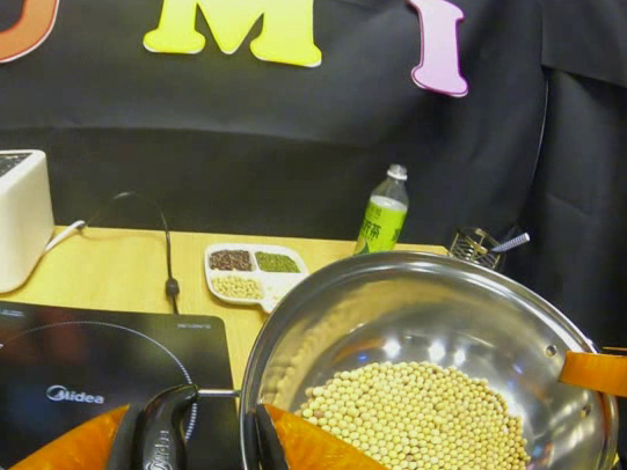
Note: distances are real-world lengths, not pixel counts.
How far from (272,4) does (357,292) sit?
0.658 metres

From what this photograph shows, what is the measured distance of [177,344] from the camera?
332 millimetres

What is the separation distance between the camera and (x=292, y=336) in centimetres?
20.7

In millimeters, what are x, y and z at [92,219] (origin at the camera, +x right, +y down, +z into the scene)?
(-432, -40, 634)

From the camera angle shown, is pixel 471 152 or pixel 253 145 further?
pixel 471 152

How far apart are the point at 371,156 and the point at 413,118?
0.483ft

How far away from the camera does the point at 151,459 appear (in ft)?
0.294

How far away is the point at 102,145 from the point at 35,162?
0.194 metres

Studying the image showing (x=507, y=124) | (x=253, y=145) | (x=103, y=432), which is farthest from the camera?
(x=507, y=124)

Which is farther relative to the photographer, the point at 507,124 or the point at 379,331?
the point at 507,124

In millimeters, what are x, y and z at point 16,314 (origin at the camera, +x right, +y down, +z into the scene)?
(-302, 95, 284)

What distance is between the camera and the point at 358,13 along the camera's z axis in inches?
25.76

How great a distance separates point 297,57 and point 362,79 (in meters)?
0.146

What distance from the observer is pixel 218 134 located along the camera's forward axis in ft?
2.197

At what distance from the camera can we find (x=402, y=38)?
2.307 ft

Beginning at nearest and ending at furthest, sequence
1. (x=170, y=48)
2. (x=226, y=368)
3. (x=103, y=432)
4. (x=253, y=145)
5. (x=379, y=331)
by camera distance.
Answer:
1. (x=103, y=432)
2. (x=379, y=331)
3. (x=226, y=368)
4. (x=170, y=48)
5. (x=253, y=145)

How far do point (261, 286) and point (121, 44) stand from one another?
0.546 m

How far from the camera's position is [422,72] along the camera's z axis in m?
0.742

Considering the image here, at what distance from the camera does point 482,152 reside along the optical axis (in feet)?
2.873

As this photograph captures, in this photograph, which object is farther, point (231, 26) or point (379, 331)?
point (231, 26)

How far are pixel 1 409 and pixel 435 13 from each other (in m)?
1.050

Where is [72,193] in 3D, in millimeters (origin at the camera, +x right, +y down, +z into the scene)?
(-458, -98, 601)

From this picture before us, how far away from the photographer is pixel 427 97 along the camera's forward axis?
2.550 ft
